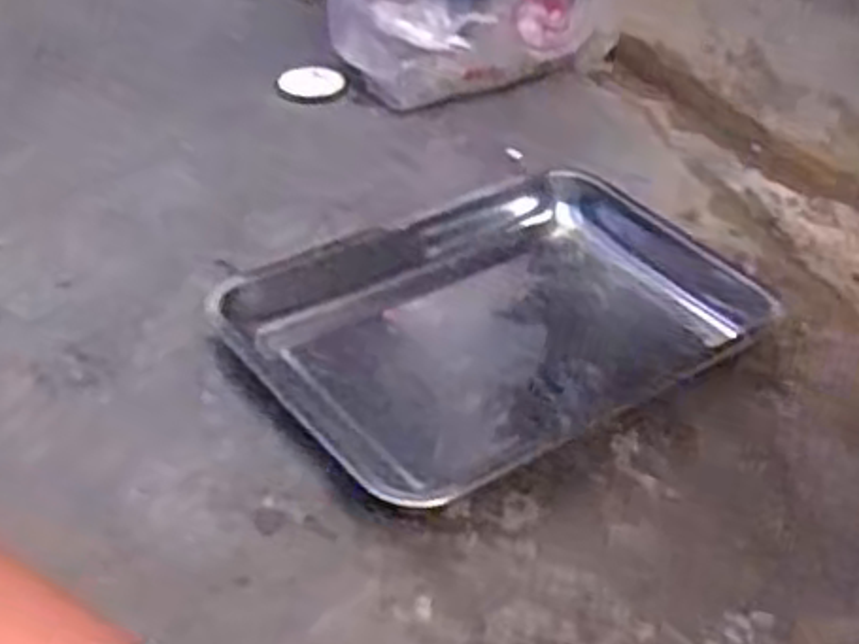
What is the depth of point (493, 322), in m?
0.934
